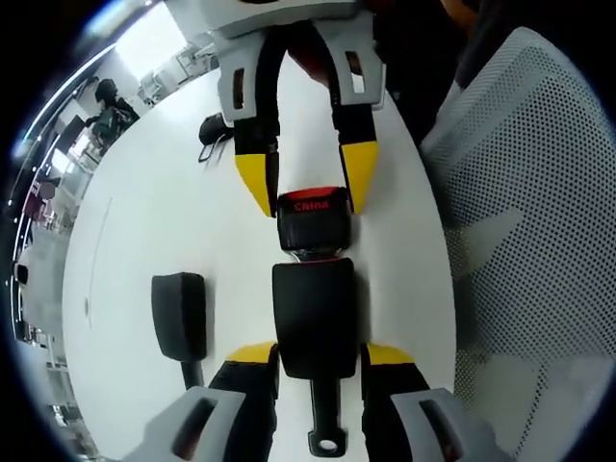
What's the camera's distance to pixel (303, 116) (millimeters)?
209 mm, roughly.

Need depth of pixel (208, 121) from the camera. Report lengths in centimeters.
Close to 20.5 cm.

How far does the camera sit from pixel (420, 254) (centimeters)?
Its depth is about 14.4 cm.

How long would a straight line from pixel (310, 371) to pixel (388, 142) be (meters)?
They're about 0.207 m apart.

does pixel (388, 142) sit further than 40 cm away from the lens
no

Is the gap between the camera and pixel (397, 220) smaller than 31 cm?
yes

